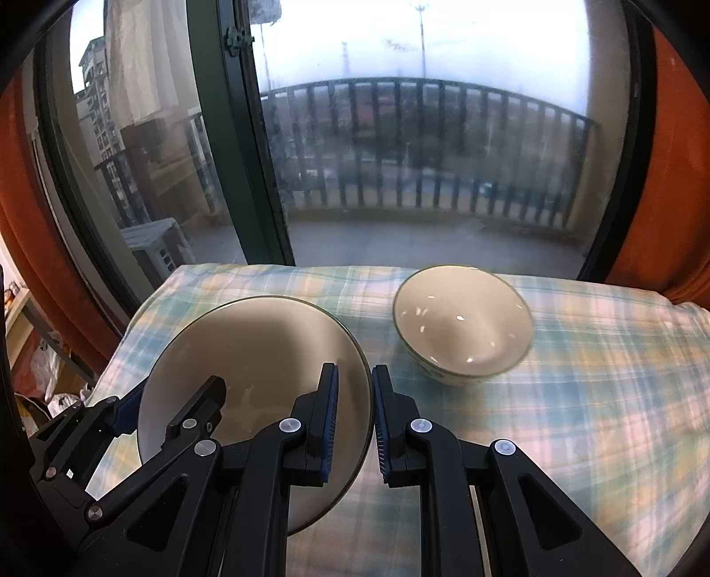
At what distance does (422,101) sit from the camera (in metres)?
0.33

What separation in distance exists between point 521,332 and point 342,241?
0.44 metres

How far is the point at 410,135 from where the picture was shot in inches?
15.03

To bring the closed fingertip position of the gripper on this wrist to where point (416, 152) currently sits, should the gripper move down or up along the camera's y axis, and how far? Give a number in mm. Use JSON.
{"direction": "up", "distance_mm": 292}

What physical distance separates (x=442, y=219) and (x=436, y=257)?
3.62 inches

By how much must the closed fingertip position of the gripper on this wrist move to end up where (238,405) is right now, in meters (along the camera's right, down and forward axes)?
(-0.071, 0.025, 0.019)

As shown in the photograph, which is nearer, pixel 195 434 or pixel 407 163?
pixel 195 434

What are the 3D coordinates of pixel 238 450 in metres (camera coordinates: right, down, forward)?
(-0.035, 0.045, 0.070)

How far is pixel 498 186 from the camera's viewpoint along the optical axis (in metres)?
0.41

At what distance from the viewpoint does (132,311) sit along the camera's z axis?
2.999 feet

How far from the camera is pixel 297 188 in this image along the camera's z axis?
0.49m

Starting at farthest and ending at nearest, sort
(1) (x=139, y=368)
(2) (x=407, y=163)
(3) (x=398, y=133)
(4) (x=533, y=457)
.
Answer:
(2) (x=407, y=163), (3) (x=398, y=133), (1) (x=139, y=368), (4) (x=533, y=457)

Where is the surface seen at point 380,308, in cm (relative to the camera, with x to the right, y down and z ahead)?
(3.1, 0.5, 30.9)

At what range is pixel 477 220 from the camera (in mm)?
472

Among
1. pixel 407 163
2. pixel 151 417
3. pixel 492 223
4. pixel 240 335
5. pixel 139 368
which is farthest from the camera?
pixel 492 223

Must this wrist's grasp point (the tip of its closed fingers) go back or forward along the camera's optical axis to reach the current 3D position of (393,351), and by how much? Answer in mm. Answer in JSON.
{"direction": "forward", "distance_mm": 140}

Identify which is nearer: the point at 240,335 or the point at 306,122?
the point at 240,335

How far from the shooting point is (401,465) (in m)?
0.07

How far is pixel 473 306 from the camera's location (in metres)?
0.25

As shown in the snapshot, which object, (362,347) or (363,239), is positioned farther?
(363,239)

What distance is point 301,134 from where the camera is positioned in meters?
0.41

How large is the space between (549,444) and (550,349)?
0.370 feet

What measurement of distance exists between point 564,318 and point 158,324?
547 mm

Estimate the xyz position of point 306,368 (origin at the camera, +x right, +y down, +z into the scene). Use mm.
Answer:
(-25, 35, 143)

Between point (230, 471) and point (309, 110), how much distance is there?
0.49 meters

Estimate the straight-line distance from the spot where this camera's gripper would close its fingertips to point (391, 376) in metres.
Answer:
0.13

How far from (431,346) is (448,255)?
1.181 ft
